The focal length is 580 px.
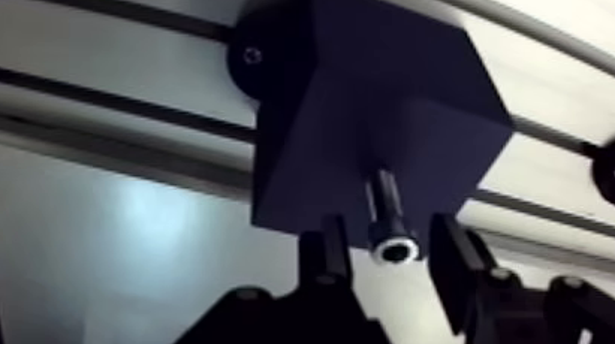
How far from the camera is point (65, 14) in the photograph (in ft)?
0.752

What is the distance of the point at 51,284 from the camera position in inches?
13.27

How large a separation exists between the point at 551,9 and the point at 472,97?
7.9 centimetres

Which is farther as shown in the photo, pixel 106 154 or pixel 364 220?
pixel 106 154

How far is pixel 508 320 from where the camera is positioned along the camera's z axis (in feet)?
0.364

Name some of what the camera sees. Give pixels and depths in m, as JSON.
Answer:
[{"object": "slotted table", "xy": [105, 60], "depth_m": 0.247}, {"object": "dark blue block", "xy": [374, 105], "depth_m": 0.183}]

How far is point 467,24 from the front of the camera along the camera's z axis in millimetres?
239

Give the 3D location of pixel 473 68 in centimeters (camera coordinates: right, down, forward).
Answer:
(6.4, -4.0, 21.3)

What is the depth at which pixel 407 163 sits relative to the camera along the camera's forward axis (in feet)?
0.652

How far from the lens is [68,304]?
1.157 feet

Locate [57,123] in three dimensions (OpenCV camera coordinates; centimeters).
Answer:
(-12.5, -2.5, 26.9)

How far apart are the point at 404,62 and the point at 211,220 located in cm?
14.9

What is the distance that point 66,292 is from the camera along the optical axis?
0.343m

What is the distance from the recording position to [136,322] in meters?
0.366

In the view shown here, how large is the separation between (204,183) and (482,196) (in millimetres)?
154

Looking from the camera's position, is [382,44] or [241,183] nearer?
[382,44]

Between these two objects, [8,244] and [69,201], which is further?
[8,244]

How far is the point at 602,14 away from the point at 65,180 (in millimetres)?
276
